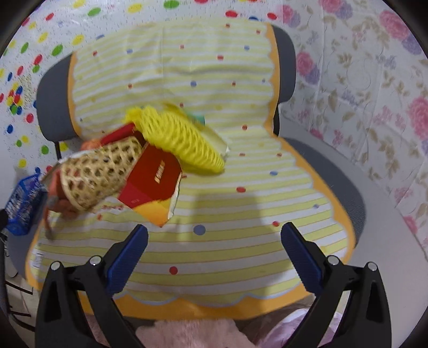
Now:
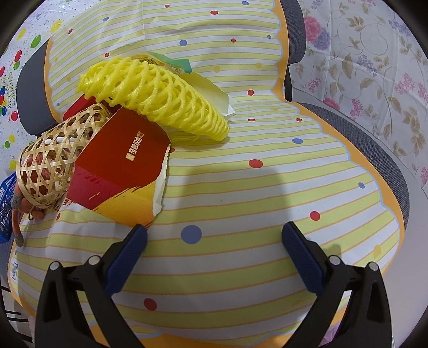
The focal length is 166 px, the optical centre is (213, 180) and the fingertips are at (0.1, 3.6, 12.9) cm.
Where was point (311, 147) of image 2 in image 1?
[283, 178]
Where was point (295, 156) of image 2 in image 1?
[270, 184]
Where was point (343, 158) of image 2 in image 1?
[306, 186]
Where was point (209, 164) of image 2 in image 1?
[209, 188]
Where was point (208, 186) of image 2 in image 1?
[209, 203]
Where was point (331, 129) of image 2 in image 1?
[303, 162]
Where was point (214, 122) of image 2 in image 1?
[215, 161]
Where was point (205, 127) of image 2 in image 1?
[209, 163]
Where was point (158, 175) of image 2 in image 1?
[173, 193]
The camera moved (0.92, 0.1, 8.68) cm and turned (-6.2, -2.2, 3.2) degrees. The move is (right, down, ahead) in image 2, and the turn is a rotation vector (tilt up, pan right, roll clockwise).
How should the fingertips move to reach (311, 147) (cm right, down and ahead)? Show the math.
Match in image 1: (283, 178)
Lens distortion: too large to triangulate
Estimated depth ≈ 17.6 cm
Right of the camera ≈ 12.1 cm
Down from the camera ≈ -4.0 cm
Offset = (right, down, depth) - fingertips = (12.1, -4.0, 17.6) - (0.1, 3.6, 12.9) = (12.0, -7.6, 4.7) cm
Between the fingers? no
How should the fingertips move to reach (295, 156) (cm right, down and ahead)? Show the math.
Match in image 1: (270, 184)
Lens distortion: too large to triangulate
Estimated depth ≈ 16.9 cm
Right of the camera ≈ 9.3 cm
Down from the camera ≈ -2.8 cm
Offset = (right, down, depth) - fingertips = (9.3, -2.8, 16.9) - (0.1, 3.6, 12.9) = (9.2, -6.4, 4.0) cm
Between the fingers? no
